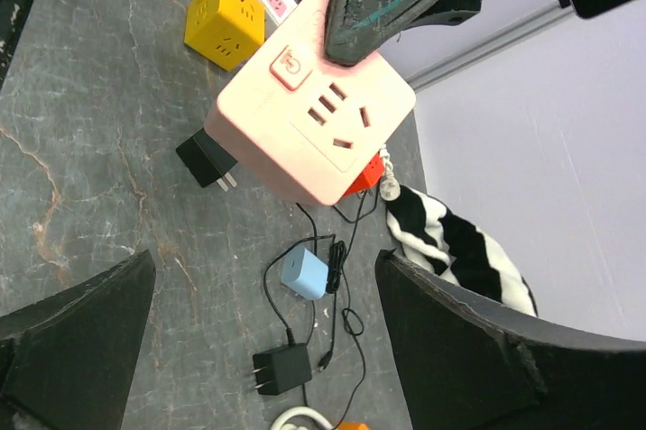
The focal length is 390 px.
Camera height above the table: 27.3 cm
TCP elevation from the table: 17.0 cm
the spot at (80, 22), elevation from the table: 0.0 cm
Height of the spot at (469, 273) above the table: 8.7 cm
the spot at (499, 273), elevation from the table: 12.5 cm
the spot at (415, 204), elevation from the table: 4.2 cm
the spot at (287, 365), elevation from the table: 2.6 cm
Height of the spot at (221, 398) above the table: 0.0 cm
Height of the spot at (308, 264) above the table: 2.6 cm
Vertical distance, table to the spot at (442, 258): 5.7 cm
